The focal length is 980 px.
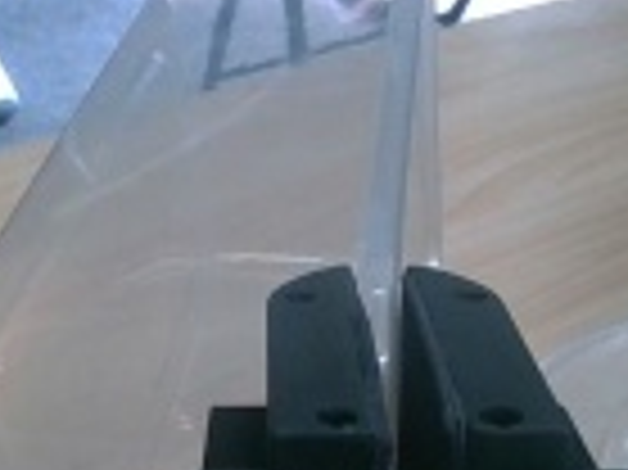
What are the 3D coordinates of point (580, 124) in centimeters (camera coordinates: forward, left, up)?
(48.6, -12.9, 5.2)

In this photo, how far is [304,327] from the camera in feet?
0.317

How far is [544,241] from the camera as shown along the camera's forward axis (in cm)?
41.7

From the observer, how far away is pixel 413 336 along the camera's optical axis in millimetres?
97

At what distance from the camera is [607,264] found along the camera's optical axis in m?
0.407

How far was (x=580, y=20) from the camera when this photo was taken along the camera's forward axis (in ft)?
1.868

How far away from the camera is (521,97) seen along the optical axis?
50.5 centimetres

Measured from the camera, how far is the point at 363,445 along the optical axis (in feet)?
0.257

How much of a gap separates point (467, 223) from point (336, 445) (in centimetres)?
35.3

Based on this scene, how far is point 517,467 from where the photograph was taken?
7.7 cm

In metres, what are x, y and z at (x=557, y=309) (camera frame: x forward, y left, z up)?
(0.385, -0.095, -0.030)

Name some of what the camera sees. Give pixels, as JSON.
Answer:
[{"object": "container", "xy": [164, 232]}]
